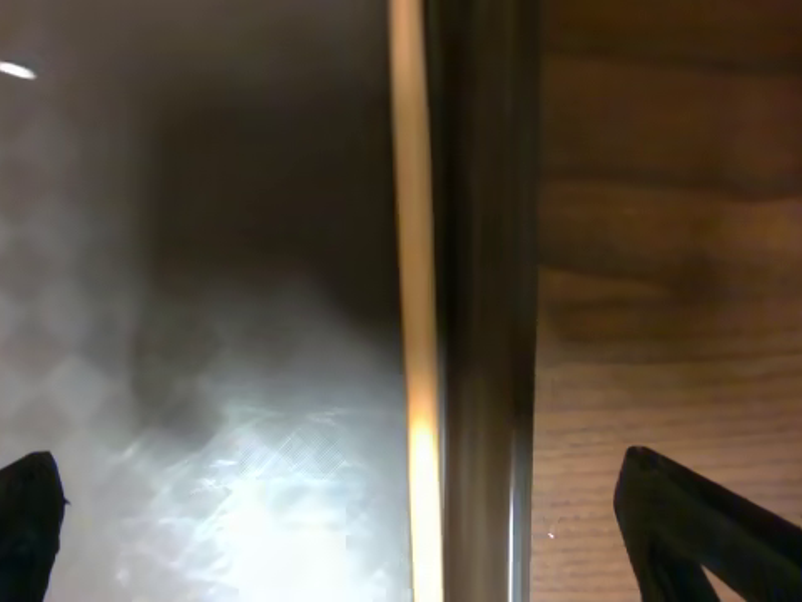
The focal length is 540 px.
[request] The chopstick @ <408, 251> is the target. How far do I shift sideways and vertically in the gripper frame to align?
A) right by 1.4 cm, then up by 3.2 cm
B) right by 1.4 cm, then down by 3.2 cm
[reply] A)
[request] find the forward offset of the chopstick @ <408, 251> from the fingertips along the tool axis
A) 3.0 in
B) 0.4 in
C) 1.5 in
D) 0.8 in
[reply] C)
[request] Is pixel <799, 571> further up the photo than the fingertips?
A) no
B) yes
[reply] A)
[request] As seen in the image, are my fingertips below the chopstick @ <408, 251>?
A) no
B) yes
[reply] B)
